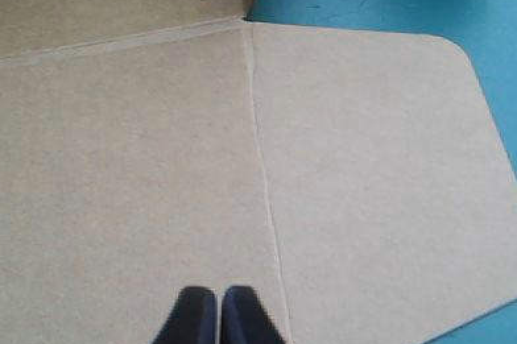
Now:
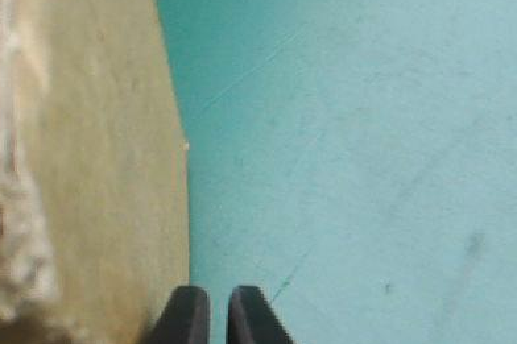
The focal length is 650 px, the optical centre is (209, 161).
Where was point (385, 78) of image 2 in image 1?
out of view
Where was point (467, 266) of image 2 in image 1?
out of view
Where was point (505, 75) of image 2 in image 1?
out of view
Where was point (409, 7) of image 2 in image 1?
out of view
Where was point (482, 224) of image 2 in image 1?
out of view
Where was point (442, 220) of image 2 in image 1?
out of view
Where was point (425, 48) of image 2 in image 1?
out of view
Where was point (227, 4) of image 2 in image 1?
out of view
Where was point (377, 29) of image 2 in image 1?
out of view
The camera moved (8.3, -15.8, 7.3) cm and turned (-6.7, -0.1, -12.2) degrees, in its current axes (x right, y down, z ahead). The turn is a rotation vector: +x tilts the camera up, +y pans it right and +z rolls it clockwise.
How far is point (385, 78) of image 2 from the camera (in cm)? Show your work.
Match in image 1: out of view, so can't triangulate
Depth by eye: about 27.9 cm
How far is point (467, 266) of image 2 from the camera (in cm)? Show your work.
Match in image 1: out of view, so can't triangulate
Depth by eye: about 24.4 cm
